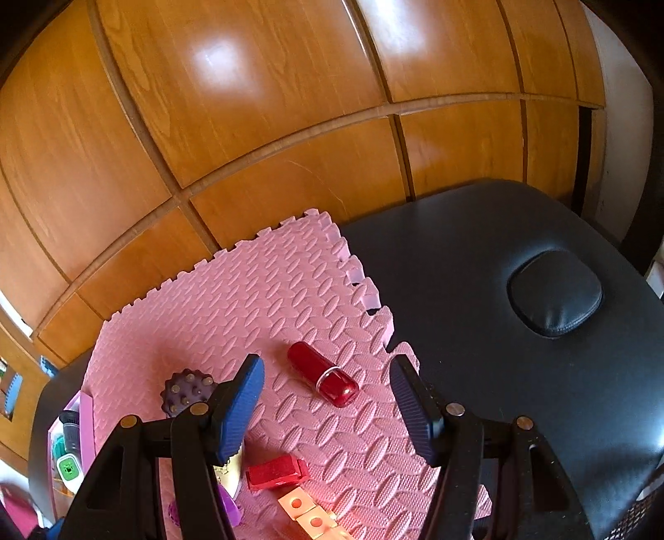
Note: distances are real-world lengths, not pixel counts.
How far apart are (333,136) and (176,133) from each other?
253 mm

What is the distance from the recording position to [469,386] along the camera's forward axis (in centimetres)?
18.0

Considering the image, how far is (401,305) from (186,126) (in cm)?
39.5

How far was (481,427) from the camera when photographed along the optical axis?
0.06 meters

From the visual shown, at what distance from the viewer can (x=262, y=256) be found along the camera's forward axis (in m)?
0.38

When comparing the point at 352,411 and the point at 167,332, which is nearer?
the point at 352,411

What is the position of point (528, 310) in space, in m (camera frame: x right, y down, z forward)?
(0.217, 0.022, 0.211)

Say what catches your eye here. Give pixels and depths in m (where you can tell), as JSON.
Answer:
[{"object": "dark spiked ball", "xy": [187, 393], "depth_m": 0.184}, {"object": "small red block", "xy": [276, 472], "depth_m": 0.135}, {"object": "black padded table", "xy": [519, 249], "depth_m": 0.268}, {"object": "round headrest plug", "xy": [556, 297]}, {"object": "red cylinder", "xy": [324, 374], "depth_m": 0.187}]

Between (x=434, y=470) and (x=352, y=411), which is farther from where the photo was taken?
(x=352, y=411)

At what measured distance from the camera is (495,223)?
0.31 metres

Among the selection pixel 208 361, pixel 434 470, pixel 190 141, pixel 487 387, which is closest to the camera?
pixel 434 470

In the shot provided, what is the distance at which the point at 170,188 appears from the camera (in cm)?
34.3

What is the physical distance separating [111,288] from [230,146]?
0.40 metres

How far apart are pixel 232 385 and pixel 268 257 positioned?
11.77 inches

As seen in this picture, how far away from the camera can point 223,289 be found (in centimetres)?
35.1

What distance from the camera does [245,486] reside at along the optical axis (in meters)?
0.16

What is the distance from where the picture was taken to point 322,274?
30.7 centimetres

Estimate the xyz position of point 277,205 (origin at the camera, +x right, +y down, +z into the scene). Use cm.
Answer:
(-8.5, -14.5, 41.8)
